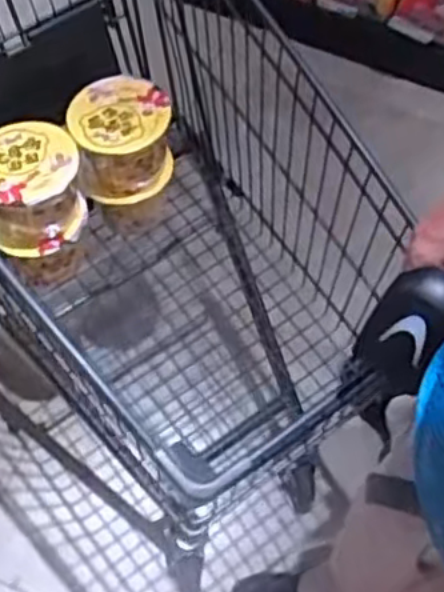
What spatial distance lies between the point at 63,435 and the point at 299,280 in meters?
0.57

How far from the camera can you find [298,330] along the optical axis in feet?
3.66

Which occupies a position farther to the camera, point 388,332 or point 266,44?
point 266,44

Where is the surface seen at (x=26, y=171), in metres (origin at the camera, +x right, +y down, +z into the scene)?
(-0.242, -0.154, 1.002)

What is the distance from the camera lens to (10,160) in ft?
3.31

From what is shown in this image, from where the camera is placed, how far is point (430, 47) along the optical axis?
65.97 inches

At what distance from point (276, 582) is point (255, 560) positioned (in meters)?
0.07

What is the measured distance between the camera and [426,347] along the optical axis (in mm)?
649

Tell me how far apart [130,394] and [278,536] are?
52.6cm

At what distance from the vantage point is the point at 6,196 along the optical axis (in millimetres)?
978

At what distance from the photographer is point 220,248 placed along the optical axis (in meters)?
1.18

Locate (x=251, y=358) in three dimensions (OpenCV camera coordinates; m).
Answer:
(0.038, 0.079, 1.096)

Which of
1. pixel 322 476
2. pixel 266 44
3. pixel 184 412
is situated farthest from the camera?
pixel 322 476

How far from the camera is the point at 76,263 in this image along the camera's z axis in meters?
1.14

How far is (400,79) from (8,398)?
1.04 meters

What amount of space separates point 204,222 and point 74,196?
0.22 meters

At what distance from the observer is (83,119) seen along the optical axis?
104.0cm

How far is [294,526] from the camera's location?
143.8 cm

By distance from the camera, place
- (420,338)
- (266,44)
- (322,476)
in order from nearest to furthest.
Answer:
(420,338) < (266,44) < (322,476)

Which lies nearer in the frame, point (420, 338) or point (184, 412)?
point (420, 338)

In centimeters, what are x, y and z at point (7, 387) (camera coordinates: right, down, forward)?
(-38.8, 16.3, 150.1)

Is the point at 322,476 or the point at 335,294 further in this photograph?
the point at 322,476

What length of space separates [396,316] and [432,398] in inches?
3.74
